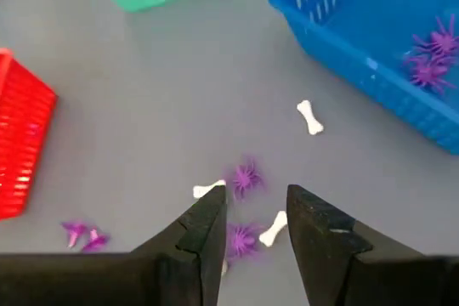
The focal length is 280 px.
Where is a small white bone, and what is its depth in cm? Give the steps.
Position in the image: (314, 126)
Edges: (302, 101), (318, 133)
Size in the image = √((318 - 302)² + (133 - 101)²) = 36 px
Real size ≈ 2.6 cm
Distance from the camera = focal length · real size / size in the image = 280 · 2.6 / 36 = 20.2 cm
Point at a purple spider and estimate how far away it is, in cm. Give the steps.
Position in the image: (246, 179)
Edges: (235, 168), (252, 189)
Size in the image = √((252 - 235)² + (189 - 168)²) = 27 px
Real size ≈ 1.9 cm
Distance from the camera = focal length · real size / size in the image = 280 · 1.9 / 27 = 19.7 cm
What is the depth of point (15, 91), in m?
0.235
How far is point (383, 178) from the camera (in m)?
0.172
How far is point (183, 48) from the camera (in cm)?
24.7
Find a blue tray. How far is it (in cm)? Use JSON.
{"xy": [354, 33], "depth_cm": 19.8}
